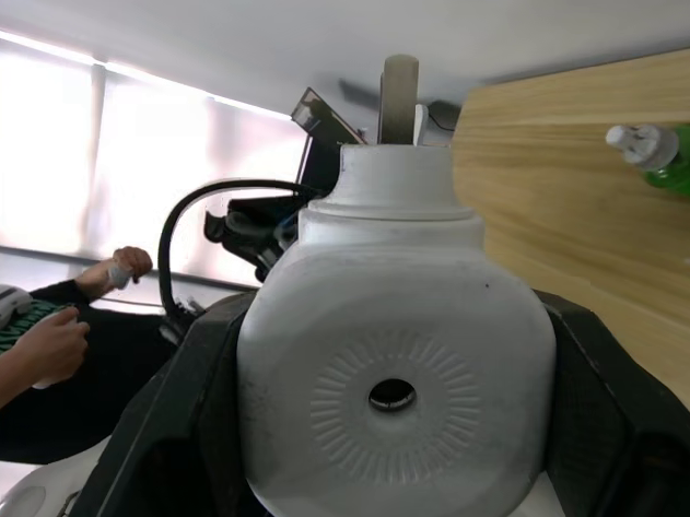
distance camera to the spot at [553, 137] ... 43.7 cm.
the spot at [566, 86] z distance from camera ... 43.7 cm.
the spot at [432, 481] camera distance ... 7.5 cm.
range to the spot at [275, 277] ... 7.5 cm.
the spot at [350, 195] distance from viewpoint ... 7.7 cm.
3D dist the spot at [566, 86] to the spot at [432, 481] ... 47.4 cm.
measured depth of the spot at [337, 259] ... 7.0 cm.
